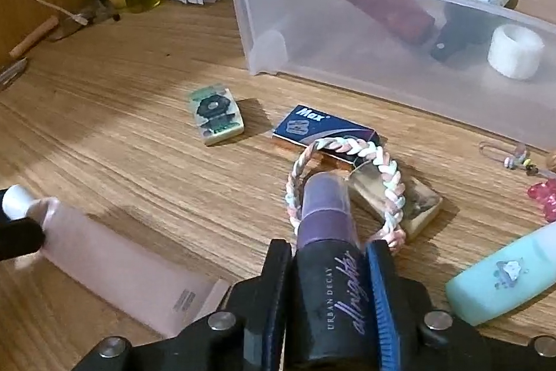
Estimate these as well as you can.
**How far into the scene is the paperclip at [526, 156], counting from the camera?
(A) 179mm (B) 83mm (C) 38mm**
A

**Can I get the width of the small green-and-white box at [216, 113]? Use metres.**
0.026m

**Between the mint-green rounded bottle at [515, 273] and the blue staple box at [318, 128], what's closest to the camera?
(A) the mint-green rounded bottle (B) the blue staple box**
A

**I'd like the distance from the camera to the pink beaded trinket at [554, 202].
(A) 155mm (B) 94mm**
A

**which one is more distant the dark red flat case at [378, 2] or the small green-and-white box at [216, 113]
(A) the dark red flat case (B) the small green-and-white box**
B

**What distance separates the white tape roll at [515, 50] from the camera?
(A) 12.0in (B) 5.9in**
B

